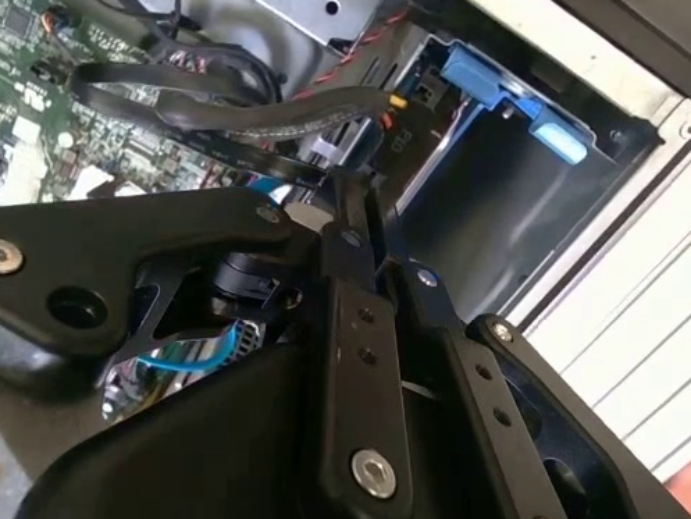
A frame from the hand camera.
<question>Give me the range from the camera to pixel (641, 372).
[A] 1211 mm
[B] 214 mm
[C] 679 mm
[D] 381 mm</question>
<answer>D</answer>
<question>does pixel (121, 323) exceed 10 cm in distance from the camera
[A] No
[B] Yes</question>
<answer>A</answer>
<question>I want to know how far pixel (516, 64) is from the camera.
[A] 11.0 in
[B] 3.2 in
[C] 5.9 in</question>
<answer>C</answer>
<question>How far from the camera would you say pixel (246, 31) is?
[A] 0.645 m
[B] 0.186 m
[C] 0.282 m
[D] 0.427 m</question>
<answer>C</answer>
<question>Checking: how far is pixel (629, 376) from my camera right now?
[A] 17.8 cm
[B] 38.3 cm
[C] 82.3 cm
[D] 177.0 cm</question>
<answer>B</answer>
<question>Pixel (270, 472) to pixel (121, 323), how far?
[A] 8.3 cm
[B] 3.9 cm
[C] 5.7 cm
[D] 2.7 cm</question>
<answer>D</answer>
